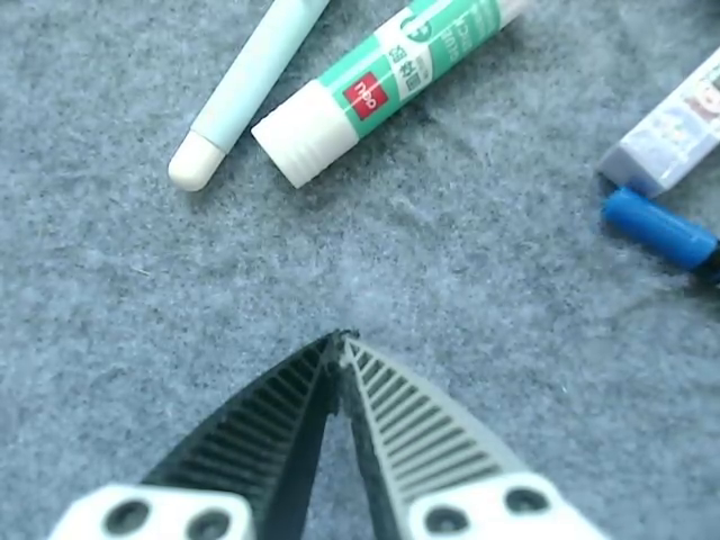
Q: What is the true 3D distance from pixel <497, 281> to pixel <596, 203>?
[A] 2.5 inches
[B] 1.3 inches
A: [B] 1.3 inches
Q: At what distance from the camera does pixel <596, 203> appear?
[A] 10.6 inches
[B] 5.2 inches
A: [B] 5.2 inches
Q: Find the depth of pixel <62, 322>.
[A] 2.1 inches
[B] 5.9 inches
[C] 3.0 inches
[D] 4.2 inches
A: [B] 5.9 inches
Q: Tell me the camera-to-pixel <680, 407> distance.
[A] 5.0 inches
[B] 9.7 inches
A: [A] 5.0 inches
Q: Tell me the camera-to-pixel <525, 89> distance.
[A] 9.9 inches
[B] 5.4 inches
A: [B] 5.4 inches
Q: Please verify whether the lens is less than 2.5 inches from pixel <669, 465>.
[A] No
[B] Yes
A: [A] No
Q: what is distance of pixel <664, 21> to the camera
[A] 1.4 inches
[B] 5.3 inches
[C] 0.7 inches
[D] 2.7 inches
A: [B] 5.3 inches
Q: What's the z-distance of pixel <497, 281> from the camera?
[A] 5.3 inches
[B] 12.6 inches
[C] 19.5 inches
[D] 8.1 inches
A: [A] 5.3 inches
